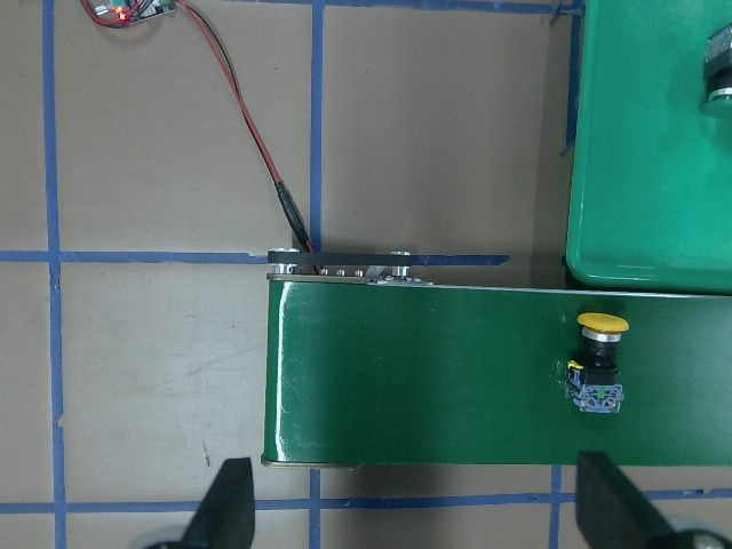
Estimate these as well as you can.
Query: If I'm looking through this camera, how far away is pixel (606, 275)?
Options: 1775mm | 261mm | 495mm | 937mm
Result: 495mm
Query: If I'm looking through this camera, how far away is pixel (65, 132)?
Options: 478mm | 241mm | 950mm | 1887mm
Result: 478mm
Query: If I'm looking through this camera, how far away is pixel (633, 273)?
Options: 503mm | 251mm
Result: 503mm
